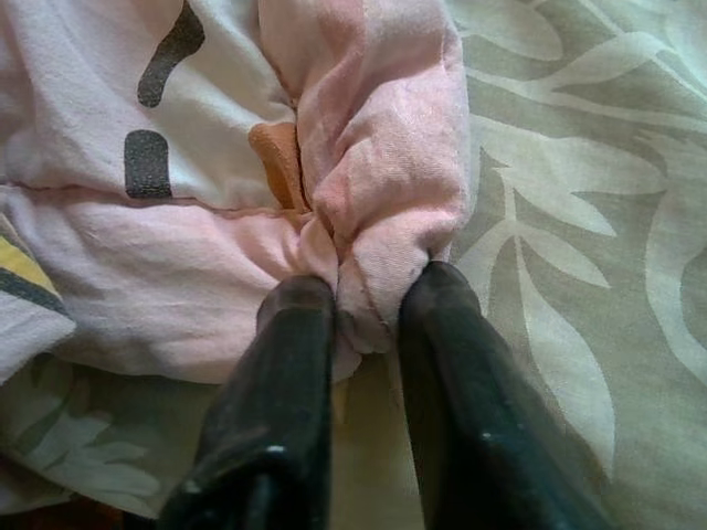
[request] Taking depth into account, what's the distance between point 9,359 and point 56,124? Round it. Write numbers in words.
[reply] five centimetres
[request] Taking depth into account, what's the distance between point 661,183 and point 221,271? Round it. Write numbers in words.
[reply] eleven centimetres
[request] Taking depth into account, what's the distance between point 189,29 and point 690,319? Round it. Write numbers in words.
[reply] fourteen centimetres
